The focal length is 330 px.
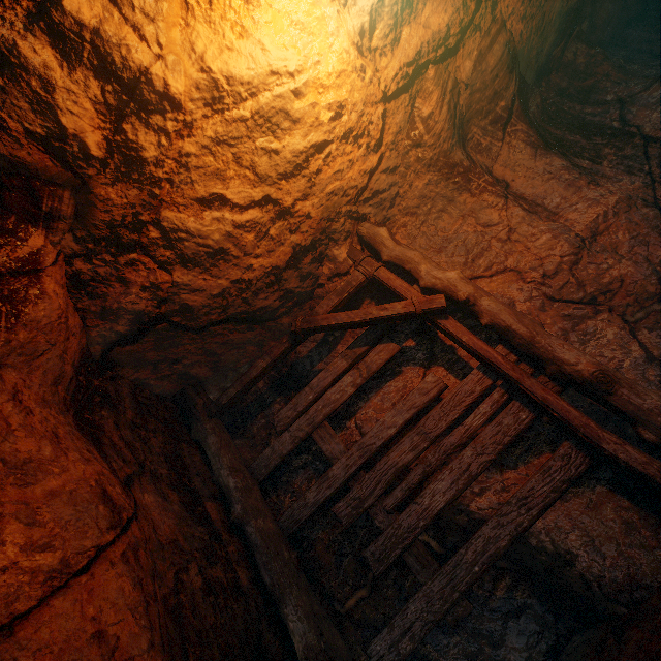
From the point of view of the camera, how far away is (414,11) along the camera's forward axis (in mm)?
3480

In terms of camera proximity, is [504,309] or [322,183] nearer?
[504,309]

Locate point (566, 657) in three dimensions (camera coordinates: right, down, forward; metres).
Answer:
(1.91, 2.64, 2.67)

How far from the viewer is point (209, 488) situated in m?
3.82

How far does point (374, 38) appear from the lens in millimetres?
3418

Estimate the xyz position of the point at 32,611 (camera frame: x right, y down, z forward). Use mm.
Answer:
(-1365, 1289, 1514)

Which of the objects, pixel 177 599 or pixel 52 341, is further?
pixel 52 341

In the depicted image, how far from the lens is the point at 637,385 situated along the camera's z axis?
2.86 m

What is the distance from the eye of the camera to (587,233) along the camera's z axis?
4.27m

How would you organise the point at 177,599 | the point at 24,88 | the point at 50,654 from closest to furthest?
the point at 50,654 < the point at 24,88 < the point at 177,599

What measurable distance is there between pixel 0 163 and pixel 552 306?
5563 mm

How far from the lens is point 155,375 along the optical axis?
422 centimetres

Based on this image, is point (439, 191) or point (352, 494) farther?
point (439, 191)

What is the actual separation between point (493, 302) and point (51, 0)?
4.18 meters

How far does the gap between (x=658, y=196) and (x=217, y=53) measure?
18.2 ft

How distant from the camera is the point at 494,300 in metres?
3.65

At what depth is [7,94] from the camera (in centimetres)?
213

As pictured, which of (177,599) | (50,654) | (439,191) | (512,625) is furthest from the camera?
(439,191)

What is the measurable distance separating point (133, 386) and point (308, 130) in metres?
3.55

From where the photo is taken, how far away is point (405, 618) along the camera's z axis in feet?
9.41

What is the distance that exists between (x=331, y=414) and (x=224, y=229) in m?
2.42

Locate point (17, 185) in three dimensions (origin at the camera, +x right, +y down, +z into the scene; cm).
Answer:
(-232, -108, 245)

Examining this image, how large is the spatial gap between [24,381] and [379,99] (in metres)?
4.39
